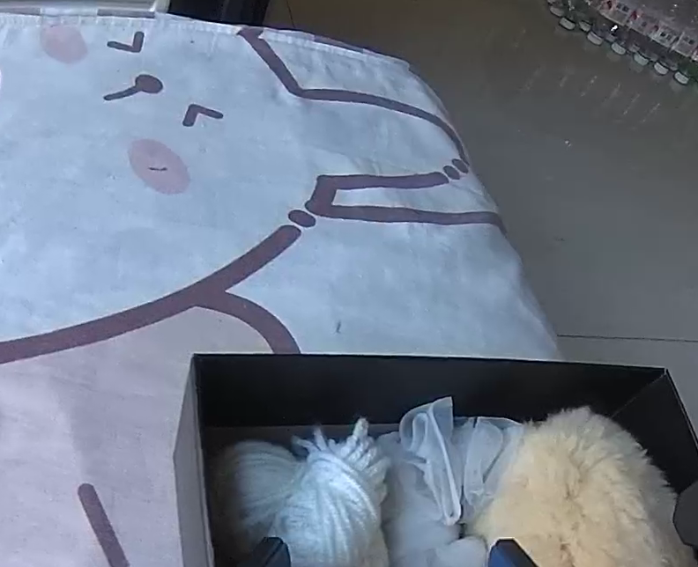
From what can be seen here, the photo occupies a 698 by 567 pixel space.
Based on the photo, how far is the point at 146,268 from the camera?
0.980ft

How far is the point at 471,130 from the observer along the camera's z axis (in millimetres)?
831

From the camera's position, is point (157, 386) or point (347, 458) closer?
point (347, 458)

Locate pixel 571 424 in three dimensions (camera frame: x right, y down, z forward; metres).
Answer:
(0.082, 0.051, 0.230)

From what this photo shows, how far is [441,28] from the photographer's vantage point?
1032 millimetres

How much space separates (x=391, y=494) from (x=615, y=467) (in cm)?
8.0

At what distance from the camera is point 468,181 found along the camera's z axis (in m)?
0.427

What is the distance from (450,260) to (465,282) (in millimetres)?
16

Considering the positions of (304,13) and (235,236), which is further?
(304,13)

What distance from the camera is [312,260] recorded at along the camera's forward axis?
13.04 inches

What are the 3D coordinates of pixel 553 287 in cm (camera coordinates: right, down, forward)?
(21.4, 0.0, 67.4)

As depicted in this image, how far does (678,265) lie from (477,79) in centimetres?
39.4

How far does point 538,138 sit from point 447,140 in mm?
484

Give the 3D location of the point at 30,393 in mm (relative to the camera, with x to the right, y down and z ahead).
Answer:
(-128, 39, 240)

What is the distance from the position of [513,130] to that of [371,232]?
58.4 centimetres

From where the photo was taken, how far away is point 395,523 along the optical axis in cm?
21.8

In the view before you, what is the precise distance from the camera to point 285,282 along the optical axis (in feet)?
1.039

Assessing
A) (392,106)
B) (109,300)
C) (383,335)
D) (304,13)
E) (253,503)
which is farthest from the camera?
(304,13)

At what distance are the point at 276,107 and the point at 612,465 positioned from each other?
301mm

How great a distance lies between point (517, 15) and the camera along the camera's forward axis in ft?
3.951

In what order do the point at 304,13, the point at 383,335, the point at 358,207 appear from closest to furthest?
the point at 383,335
the point at 358,207
the point at 304,13

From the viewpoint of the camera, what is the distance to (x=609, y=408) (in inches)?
10.93

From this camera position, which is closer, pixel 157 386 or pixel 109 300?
pixel 157 386
